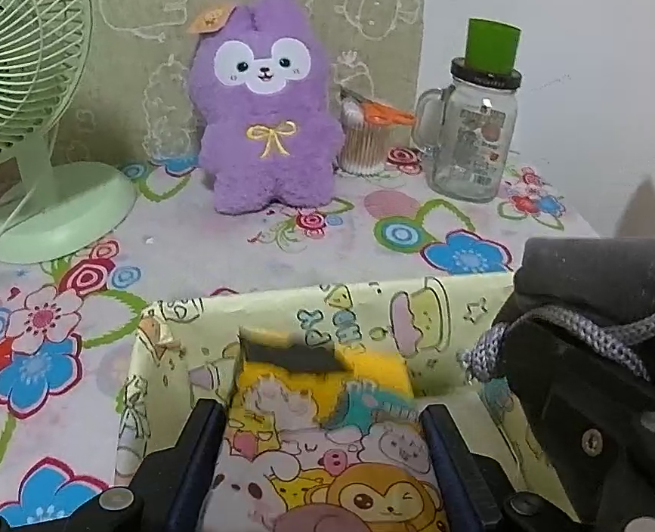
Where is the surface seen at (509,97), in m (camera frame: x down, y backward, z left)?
(-0.167, -0.410, -0.178)

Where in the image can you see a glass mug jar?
(474, 134)

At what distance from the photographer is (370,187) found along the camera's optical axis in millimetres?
487

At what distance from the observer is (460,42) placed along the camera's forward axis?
50.3 centimetres

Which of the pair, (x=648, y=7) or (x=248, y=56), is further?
(x=648, y=7)

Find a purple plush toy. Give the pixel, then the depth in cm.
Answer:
(267, 111), 40.1 cm

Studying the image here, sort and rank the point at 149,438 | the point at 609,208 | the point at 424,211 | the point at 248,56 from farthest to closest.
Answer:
the point at 609,208 > the point at 424,211 > the point at 248,56 > the point at 149,438

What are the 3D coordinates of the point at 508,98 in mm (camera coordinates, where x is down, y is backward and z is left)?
(-165, -410, -177)

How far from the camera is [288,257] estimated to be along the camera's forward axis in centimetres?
38.8

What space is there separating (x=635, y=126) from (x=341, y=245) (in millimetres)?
569

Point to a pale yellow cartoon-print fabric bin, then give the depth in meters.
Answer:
(387, 307), 0.218 meters

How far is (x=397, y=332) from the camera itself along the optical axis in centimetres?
22.6

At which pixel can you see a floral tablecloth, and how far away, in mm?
(63, 345), 298 mm

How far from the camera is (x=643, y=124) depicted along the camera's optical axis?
60.8 cm

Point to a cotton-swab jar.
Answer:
(363, 145)

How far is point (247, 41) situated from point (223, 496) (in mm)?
421

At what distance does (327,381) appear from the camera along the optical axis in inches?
4.51

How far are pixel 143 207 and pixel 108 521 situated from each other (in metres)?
0.42

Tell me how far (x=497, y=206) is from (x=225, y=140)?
11.31 inches

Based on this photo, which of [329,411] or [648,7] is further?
[648,7]

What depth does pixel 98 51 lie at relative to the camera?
1.421ft

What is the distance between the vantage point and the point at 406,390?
12.0 cm
